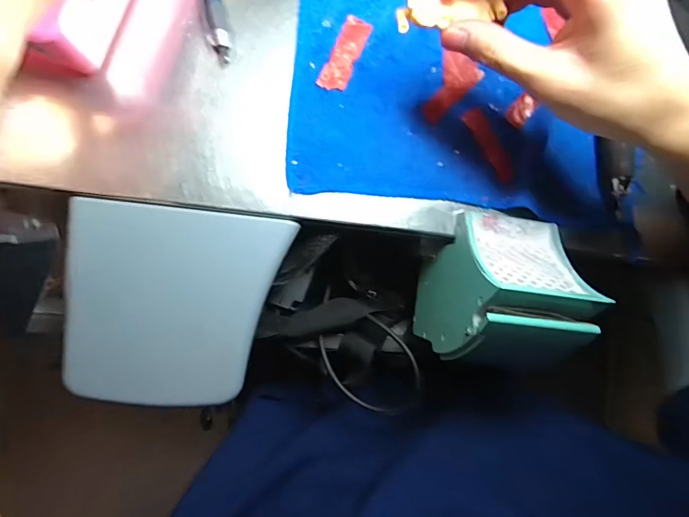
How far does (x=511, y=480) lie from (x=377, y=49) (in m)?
0.305

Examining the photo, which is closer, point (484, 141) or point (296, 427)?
point (484, 141)

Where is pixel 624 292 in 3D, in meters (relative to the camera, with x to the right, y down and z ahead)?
(0.265, 0.032, 0.400)

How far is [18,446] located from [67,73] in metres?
0.908

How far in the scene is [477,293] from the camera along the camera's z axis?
0.895 feet

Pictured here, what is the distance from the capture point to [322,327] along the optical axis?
39.3 cm

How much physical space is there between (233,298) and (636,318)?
0.368 metres

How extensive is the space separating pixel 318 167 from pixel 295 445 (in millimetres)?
266

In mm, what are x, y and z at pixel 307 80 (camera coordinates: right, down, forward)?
(-27, -128, 305)

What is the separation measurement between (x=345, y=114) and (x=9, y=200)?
0.323m

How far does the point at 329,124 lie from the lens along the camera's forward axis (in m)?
0.307

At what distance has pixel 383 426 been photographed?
403 mm

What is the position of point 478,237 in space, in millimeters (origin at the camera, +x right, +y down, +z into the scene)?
(98, -15, 308)

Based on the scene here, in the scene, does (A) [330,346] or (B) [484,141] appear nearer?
(B) [484,141]

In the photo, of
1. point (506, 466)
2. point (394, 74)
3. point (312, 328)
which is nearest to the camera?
point (506, 466)

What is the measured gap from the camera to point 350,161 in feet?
1.013

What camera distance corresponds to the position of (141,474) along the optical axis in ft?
3.202

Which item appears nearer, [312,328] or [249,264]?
[249,264]

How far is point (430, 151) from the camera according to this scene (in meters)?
0.318

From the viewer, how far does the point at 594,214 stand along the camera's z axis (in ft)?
1.097

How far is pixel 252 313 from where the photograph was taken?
312 millimetres

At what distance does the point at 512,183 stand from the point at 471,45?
0.125m

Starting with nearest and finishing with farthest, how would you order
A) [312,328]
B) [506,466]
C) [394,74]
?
[506,466]
[394,74]
[312,328]
